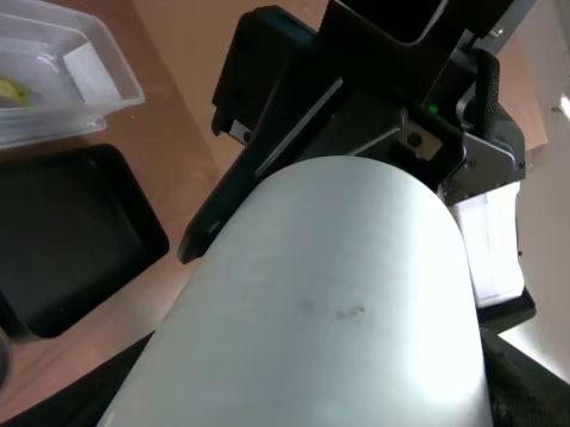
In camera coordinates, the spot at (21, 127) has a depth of 46 centimeters.
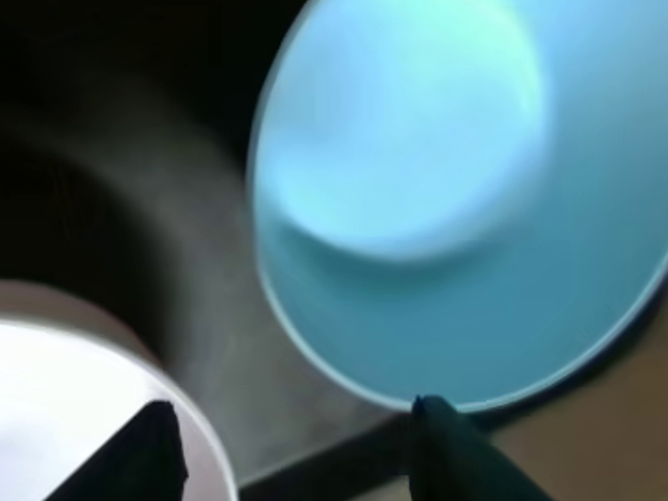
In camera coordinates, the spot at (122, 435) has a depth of 8 centimeters.
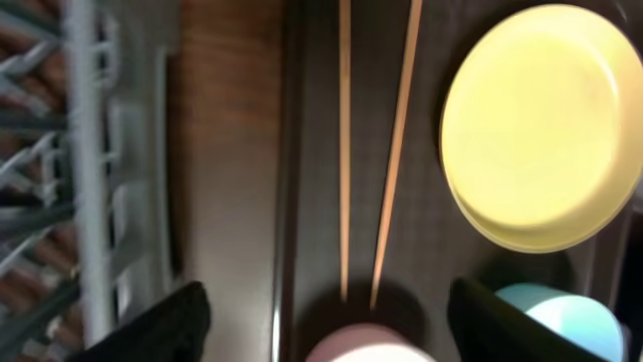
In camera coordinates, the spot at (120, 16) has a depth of 14 centimeters.
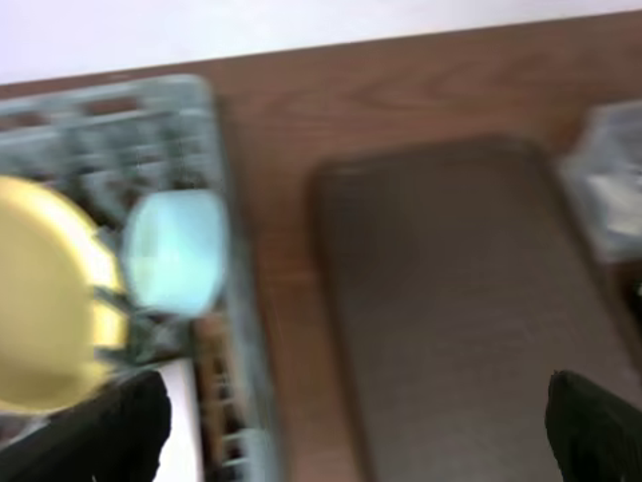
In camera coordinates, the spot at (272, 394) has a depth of 41 centimeters.
